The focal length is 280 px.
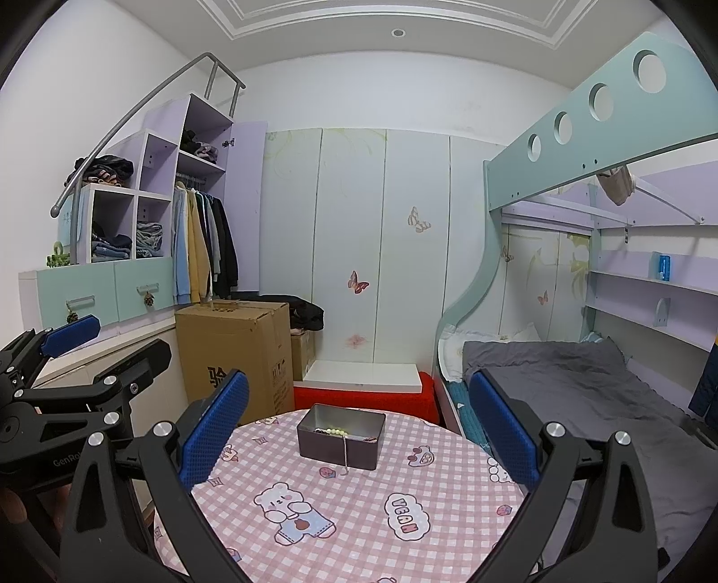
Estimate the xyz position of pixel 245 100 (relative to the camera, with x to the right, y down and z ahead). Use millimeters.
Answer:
(-805, -1365, 1515)

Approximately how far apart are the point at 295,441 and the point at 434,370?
1269mm

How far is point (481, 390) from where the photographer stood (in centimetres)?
9.8

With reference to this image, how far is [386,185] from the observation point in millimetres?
1530

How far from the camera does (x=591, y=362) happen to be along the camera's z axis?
1073 millimetres

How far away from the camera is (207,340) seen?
0.983 m

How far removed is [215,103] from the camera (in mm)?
1529

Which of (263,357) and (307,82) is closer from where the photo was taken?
(263,357)

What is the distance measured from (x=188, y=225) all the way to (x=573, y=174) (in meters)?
1.592

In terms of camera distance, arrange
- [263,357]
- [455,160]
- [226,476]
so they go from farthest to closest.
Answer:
[455,160], [263,357], [226,476]

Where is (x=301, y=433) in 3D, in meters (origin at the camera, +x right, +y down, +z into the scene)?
(-0.096, 0.241, 0.425)

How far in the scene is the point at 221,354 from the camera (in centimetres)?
98.7

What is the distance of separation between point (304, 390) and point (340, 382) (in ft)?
0.647

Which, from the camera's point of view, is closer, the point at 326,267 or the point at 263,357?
the point at 263,357

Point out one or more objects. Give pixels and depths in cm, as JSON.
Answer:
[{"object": "round table", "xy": [359, 506], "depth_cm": 32.1}, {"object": "small dark metal box", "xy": [322, 450], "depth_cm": 42.0}]

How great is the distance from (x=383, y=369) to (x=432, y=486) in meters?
1.220

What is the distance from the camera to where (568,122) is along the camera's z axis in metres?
1.267

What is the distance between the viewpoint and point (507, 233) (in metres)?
1.485
